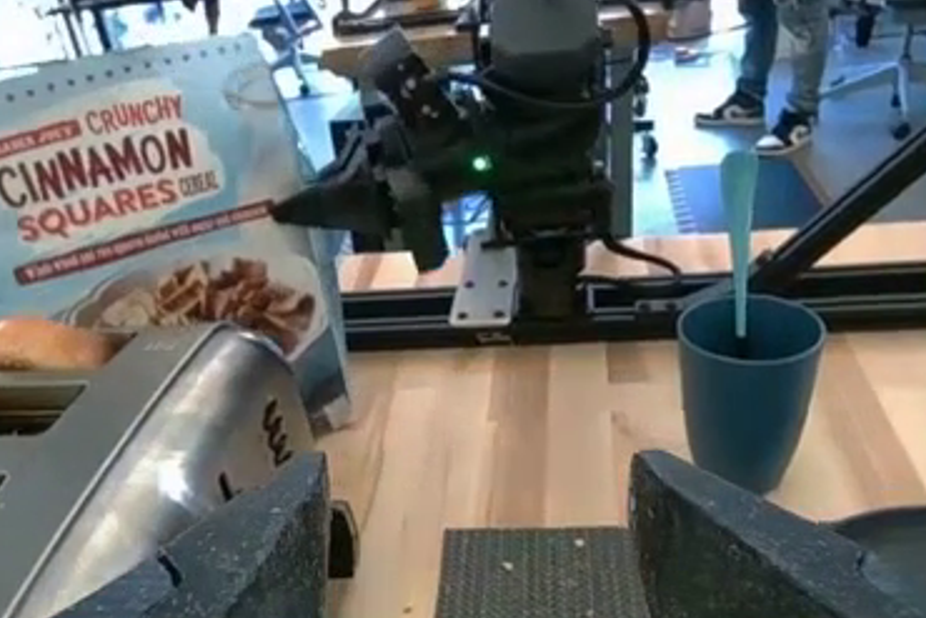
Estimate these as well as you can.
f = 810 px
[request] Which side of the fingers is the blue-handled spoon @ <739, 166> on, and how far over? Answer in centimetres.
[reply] 18.6 cm to the right or so.
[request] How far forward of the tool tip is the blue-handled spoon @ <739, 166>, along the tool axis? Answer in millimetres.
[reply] 389 mm from the fingertips.
